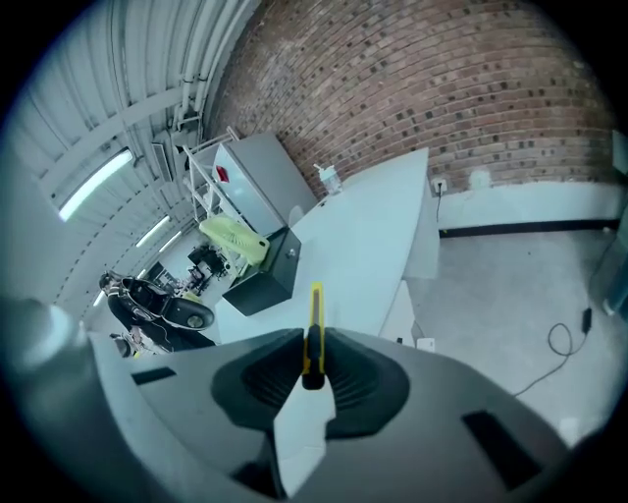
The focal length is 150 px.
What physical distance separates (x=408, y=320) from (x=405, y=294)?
95 mm

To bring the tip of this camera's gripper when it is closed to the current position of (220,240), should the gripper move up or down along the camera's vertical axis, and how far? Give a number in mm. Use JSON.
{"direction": "up", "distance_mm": 80}

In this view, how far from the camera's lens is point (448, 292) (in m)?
0.731

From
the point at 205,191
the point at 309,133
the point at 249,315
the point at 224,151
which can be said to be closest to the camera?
the point at 249,315

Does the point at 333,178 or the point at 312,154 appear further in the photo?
the point at 312,154

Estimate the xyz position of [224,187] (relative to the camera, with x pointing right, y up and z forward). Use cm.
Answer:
(-89.6, 65.3, 127.2)

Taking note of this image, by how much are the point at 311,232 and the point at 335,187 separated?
399mm

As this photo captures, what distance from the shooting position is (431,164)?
778 mm

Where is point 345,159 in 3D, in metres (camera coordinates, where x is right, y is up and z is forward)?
(0.263, 0.784, 1.116)

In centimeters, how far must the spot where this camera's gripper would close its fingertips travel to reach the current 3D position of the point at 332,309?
12.4

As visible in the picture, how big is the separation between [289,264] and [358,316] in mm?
214

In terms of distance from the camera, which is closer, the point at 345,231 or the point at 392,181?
the point at 345,231

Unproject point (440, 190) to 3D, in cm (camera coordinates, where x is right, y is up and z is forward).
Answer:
(90.4, 45.2, 83.4)

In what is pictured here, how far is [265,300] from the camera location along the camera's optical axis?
0.981 feet

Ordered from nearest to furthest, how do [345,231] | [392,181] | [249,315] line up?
[249,315]
[345,231]
[392,181]

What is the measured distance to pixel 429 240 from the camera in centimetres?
80.2

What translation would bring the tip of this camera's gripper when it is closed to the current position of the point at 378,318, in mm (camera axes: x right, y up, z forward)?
(87, -30, 63)

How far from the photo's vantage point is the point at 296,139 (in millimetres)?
1188

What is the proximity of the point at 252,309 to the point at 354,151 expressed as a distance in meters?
1.269

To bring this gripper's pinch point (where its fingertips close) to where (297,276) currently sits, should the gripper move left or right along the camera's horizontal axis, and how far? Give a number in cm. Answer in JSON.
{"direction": "left", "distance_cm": 3.3}

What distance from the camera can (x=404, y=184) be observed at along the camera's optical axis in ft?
1.371

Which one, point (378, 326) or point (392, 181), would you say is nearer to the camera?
point (378, 326)

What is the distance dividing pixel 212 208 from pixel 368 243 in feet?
8.041

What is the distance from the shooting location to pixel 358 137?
3.053 feet

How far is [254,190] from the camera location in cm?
107.8

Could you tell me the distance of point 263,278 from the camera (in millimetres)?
272

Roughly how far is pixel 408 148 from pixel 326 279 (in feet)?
3.658
